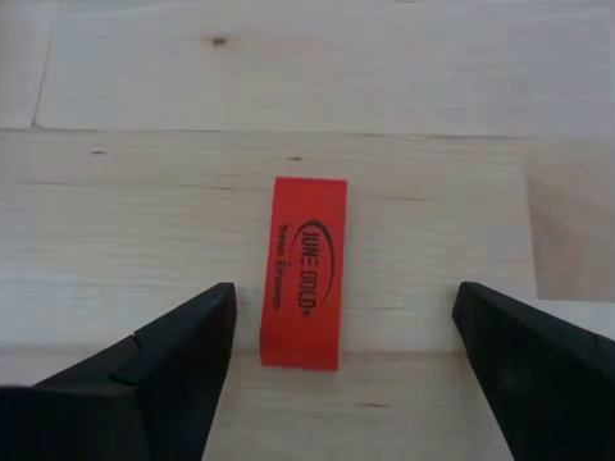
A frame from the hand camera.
Question: Can you estimate how far point (x=327, y=58) is from the small red eraser near (x=305, y=272)?
(A) 10.3 cm (B) 3.9 cm (C) 6.4 cm
Answer: (C)

Question: How far is the small red eraser near (x=305, y=272) from where the picture was taken?
(A) 10.4 cm (B) 5.9 cm
Answer: (A)

Question: What's the depth to point (x=124, y=132)?
(A) 11.9 cm (B) 7.2 cm
Answer: (A)

Question: From the camera's point of view, is point (x=192, y=188) more than 20 cm away?
(A) No (B) Yes
Answer: (A)

Question: Please report the distance between the lens and point (x=419, y=343).
(A) 21.2 cm (B) 10.4 cm
Answer: (B)

Question: Tell me how far into the scene point (x=327, y=58) sits, measured from the camera.
(A) 12.2 cm (B) 18.3 cm
Answer: (A)

Question: Distance of point (x=92, y=28) from the lens?
(A) 24.9 cm (B) 12.7 cm
Answer: (B)

Question: Estimate the distance between the camera and point (x=369, y=402).
(A) 10.1 cm (B) 6.8 cm
Answer: (A)

